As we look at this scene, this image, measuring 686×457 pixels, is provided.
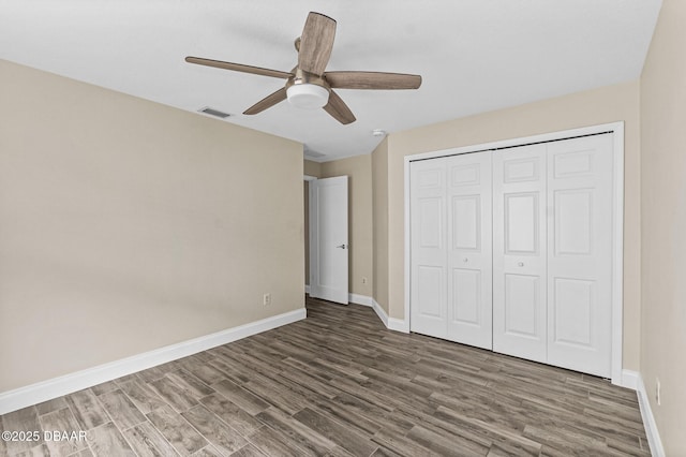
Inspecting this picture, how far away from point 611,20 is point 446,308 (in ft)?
8.95

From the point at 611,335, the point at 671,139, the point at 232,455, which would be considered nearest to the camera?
the point at 671,139

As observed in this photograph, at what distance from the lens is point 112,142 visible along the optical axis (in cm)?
275

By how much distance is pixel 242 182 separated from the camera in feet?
12.3

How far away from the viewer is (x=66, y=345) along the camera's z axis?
2.51m

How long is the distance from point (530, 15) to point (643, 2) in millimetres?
529

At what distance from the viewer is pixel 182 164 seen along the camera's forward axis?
126 inches

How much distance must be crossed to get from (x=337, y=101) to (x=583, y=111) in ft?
7.19

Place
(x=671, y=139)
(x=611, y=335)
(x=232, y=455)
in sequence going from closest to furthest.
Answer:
(x=671, y=139), (x=232, y=455), (x=611, y=335)

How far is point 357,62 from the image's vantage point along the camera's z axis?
2.27 metres

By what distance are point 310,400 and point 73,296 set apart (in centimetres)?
200

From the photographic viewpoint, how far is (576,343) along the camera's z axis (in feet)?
9.28

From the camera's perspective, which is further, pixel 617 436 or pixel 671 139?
pixel 617 436

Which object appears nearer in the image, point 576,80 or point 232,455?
point 232,455

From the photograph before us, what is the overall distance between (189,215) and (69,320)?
49.8 inches

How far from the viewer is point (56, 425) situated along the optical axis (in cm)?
212

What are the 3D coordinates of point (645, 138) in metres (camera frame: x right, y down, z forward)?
(2.12, -0.63, 2.29)

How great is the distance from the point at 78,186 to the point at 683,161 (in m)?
3.68

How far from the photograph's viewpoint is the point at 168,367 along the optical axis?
2959 mm

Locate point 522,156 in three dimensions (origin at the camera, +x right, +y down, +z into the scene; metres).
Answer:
(1.70, -0.69, 3.09)

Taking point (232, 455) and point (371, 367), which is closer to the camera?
point (232, 455)

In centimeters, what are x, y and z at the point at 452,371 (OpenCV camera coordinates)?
(96, 125, 285)

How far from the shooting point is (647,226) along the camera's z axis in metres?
2.19
